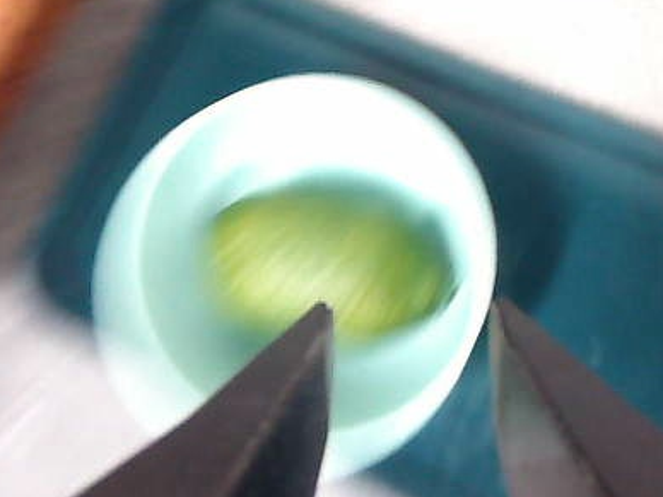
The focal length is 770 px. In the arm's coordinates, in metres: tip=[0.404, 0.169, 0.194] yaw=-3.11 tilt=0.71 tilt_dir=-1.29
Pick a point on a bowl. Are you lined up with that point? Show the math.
Bowl: at (135, 308)
Where the gripper would land if lowered vertically: (502, 366)
Gap right in the picture ≈ -0.112 m
Gap up in the picture ≈ 0.016 m
Picture right, in the arm's axes = (cos(yaw), sin(yaw)) = (cos(-3.11), sin(-3.11)) = (-1.000, -0.032)
Picture up, in the arm's axes = (-sin(yaw), cos(yaw)) = (0.032, -1.000)
Move = gap right × picture right + gap up × picture up = -0.112 × (-1.000, -0.032) + 0.016 × (0.032, -1.000) = (0.113, -0.012) m
New position = tip + move = (0.404, 0.169) + (0.113, -0.012) = (0.517, 0.157) m
Distance to move = √(0.113² + (-0.012)²) = 0.114 m
Lined up (within 0.02 m)? 0.114 ≥ 0.02, so no
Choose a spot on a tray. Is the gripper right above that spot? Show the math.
Tray: at (651, 250)
Where the gripper would land if lowered vertically: (502, 366)
Gap right in the picture ≈ 0.054 m
Gap up in the picture ≈ 0.039 m
Picture right, in the arm's axes = (cos(yaw), sin(yaw)) = (cos(-3.11), sin(-3.11)) = (-1.000, -0.032)
Picture up, in the arm's axes = (-sin(yaw), cos(yaw)) = (0.032, -1.000)
Move = gap right × picture right + gap up × picture up = 0.054 × (-1.000, -0.032) + 0.039 × (0.032, -1.000) = (-0.053, -0.041) m
New position = tip + move = (0.404, 0.169) + (-0.053, -0.041) = (0.351, 0.128) m
Distance to move = √((-0.053)² + (-0.041)²) = 0.067 m
Lined up (within 0.02 m)? 0.067 ≥ 0.02, so no
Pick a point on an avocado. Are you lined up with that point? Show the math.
Avocado: at (330, 260)
Where the gripper would land if lowered vertically: (502, 366)
Gap right in the picture ≈ -0.047 m
Gap up in the picture ≈ 0.029 m
Picture right, in the arm's axes = (cos(yaw), sin(yaw)) = (cos(-3.11), sin(-3.11)) = (-1.000, -0.032)
Picture up, in the arm's axes = (-sin(yaw), cos(yaw)) = (0.032, -1.000)
Move = gap right × picture right + gap up × picture up = -0.047 × (-1.000, -0.032) + 0.029 × (0.032, -1.000) = (0.048, -0.027) m
New position = tip + move = (0.404, 0.169) + (0.048, -0.027) = (0.452, 0.142) m
Distance to move = √(0.048² + (-0.027)²) = 0.055 m
Lined up (within 0.02 m)? 0.055 ≥ 0.02, so no
